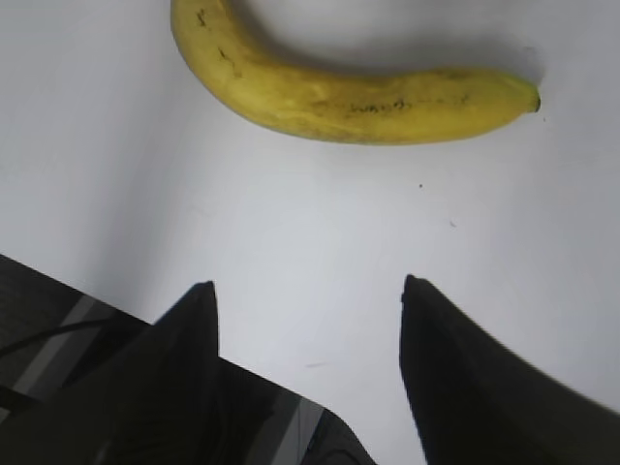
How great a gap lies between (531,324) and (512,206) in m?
0.072

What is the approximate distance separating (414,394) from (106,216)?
25.8 centimetres

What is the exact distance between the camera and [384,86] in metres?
0.237

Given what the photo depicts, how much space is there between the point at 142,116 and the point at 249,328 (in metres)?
0.150

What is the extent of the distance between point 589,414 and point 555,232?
22.7cm

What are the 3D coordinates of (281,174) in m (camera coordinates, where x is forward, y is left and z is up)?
(0.287, 0.019, 0.024)

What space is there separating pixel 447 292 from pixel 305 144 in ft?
0.402

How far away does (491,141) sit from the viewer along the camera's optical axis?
265 mm

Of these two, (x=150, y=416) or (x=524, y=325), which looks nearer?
(x=150, y=416)

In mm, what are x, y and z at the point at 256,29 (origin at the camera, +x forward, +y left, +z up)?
(271, 32, 105)

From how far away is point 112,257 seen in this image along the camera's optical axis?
31.6cm

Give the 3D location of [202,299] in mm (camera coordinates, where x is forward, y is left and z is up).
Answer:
(105, 24, -19)

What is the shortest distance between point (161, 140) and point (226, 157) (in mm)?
42

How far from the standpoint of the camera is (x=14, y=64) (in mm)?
298

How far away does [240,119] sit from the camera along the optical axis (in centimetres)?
28.4

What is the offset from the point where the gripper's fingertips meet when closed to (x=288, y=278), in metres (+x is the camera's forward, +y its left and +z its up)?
(0.180, 0.014, -0.015)

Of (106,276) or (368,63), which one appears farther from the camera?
(106,276)

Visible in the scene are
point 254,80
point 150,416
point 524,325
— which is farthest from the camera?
point 524,325

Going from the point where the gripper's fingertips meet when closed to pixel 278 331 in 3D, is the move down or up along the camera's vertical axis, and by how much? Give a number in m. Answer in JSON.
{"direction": "down", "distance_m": 0.051}

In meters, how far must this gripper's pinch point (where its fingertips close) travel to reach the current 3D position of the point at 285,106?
0.142

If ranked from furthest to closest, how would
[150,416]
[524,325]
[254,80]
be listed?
[524,325], [254,80], [150,416]

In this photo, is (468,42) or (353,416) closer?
(468,42)

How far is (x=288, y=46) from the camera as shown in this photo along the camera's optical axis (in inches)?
10.65

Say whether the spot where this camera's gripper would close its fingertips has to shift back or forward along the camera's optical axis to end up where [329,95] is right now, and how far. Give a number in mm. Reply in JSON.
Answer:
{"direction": "forward", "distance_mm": 116}

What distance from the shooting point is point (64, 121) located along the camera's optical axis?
301 mm

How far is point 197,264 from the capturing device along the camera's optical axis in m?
0.308

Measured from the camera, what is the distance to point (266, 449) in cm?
31.8
